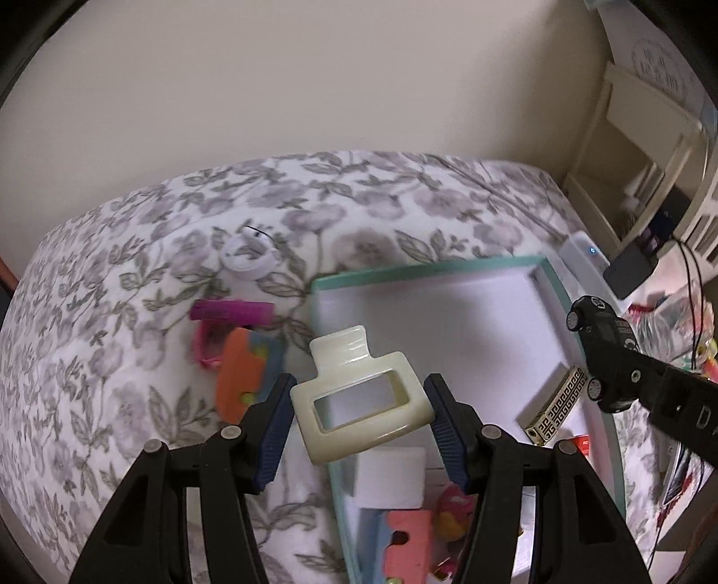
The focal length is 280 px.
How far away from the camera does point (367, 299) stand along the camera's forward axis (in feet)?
0.77

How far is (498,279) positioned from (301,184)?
0.26 meters

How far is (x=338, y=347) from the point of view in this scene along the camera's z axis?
0.11 meters

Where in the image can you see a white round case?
(249, 258)

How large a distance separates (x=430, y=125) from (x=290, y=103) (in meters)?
0.22

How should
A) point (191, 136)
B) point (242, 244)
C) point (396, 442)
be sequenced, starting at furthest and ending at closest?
1. point (191, 136)
2. point (242, 244)
3. point (396, 442)

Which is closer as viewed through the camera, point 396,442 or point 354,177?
point 396,442

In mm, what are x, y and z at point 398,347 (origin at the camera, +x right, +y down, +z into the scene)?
(32, 30, 213)

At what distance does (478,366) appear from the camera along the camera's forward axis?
203mm

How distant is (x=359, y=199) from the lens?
308 millimetres

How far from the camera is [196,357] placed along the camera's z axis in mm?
199

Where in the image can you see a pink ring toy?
[225, 324]

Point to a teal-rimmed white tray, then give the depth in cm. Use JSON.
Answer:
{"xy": [431, 267], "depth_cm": 22.4}

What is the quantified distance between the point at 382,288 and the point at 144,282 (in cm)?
27.6

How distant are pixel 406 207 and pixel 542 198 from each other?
23.6 centimetres

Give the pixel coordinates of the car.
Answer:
[601, 355]

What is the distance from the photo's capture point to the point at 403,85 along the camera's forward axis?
300 mm

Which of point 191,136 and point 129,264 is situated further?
point 191,136

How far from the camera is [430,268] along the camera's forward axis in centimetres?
22.5

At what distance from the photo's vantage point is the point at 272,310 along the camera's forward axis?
20.8 centimetres

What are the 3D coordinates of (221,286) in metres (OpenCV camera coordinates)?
(-0.135, -0.022, 0.249)
